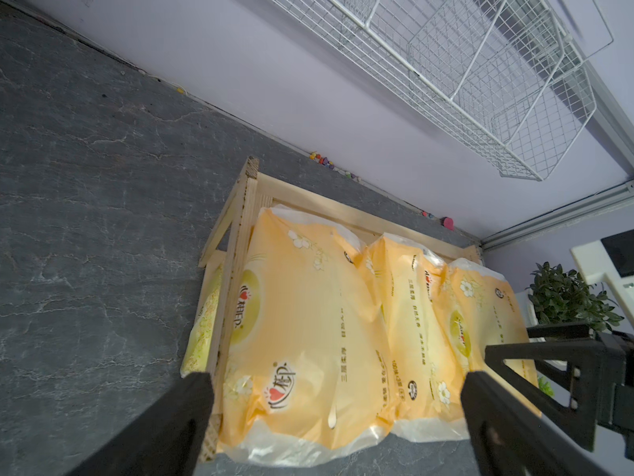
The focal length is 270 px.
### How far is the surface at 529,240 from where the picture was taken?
Around 0.757 m

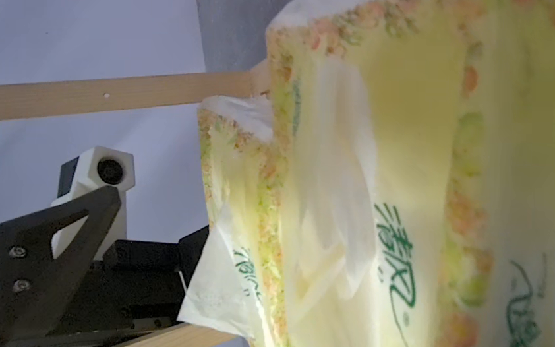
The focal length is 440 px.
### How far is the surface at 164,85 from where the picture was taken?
Around 0.314 m

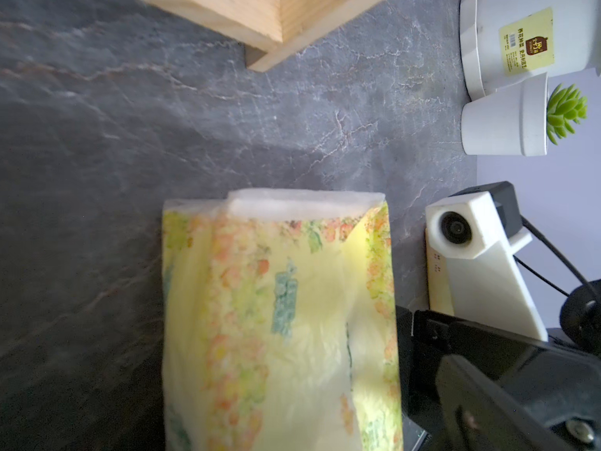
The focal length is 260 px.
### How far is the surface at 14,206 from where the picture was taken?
Around 0.070 m

